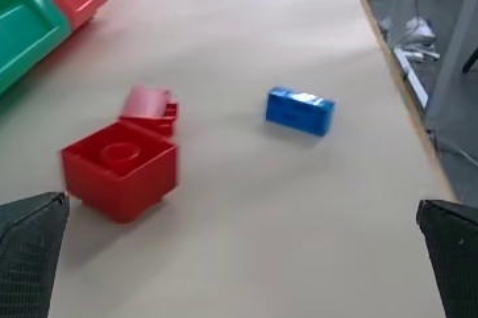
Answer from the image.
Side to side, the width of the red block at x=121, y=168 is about 3.9 cm.
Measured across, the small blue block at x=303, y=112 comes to 1.7 cm.
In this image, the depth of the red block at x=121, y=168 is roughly 19.5 cm.
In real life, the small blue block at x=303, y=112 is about 3.3 cm long.
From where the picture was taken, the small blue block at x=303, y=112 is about 25.6 cm away.
